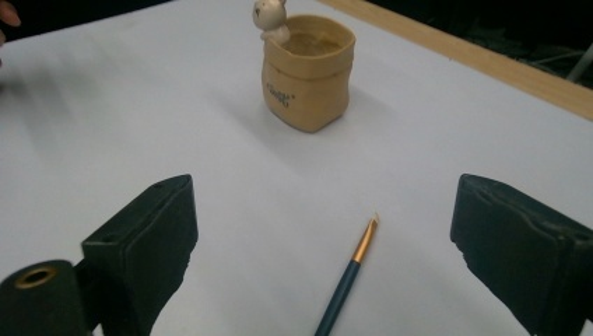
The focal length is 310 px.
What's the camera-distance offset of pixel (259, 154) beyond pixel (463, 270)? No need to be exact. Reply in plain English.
The distance from the camera to pixel (259, 154) exceeds that to pixel (463, 270) by 72 millimetres.

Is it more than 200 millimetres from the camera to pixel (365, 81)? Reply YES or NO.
YES.

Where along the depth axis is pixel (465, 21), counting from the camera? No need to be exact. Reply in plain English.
In camera coordinates, pixel (465, 21) has a depth of 1608 millimetres.

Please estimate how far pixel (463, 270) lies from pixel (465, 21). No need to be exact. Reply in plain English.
The estimated distance from pixel (465, 21) to pixel (463, 270) is 1826 millimetres.

